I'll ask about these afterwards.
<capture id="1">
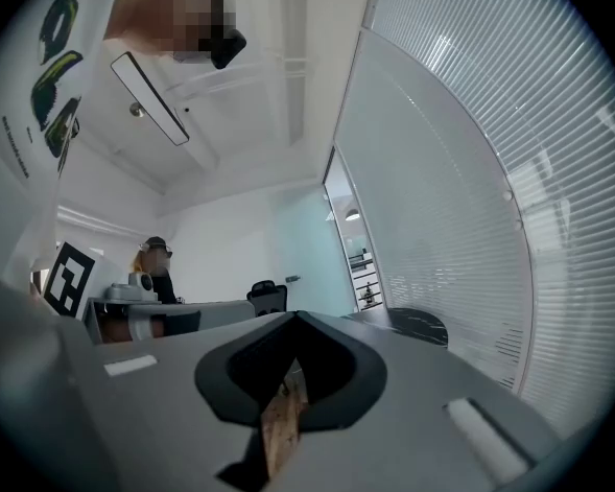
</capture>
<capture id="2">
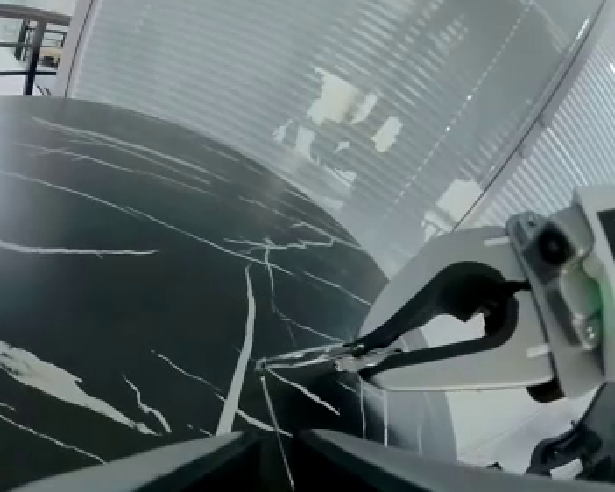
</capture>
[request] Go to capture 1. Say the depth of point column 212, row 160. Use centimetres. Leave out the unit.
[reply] 241
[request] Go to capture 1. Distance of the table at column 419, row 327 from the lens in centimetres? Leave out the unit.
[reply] 67
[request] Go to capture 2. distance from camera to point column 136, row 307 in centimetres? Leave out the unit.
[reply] 13
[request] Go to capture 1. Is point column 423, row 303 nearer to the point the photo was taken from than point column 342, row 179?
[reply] yes
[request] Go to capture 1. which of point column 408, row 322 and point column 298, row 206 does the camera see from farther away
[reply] point column 298, row 206
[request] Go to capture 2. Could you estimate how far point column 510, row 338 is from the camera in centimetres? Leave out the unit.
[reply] 12
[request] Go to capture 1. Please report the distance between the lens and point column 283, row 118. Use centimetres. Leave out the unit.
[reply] 211
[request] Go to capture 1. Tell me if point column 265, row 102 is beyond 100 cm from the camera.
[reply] yes
